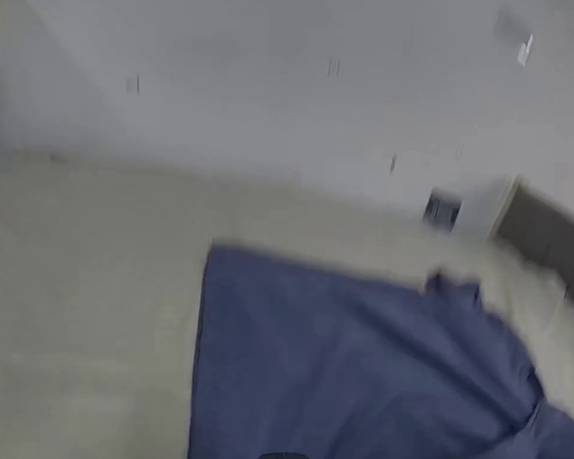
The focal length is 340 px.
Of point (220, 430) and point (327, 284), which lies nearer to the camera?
point (220, 430)

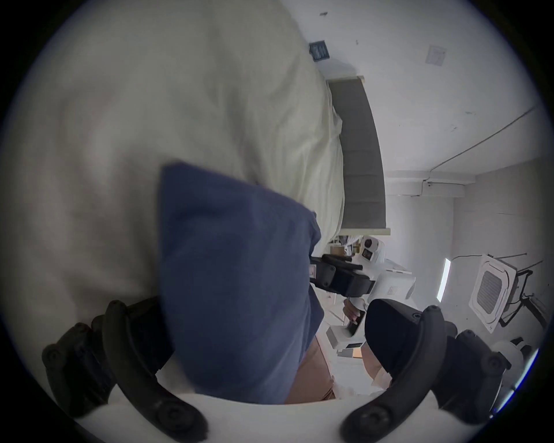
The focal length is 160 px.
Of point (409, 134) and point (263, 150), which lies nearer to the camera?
point (263, 150)

